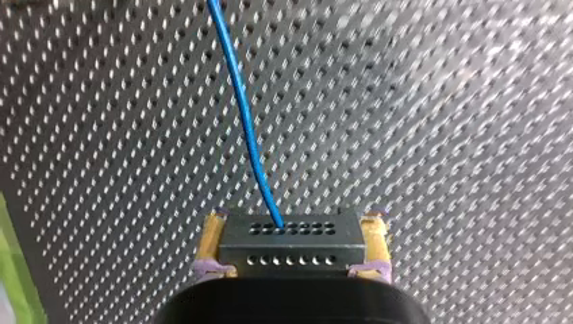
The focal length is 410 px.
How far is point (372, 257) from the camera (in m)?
0.12
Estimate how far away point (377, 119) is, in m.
0.37
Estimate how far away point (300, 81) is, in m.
0.36
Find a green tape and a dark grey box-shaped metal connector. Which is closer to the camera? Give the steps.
Green tape: at (18, 286), depth ~ 50.3 cm
Dark grey box-shaped metal connector: at (312, 247), depth ~ 11.3 cm
Compare the depths: 11.3 < 50.3
Answer: dark grey box-shaped metal connector
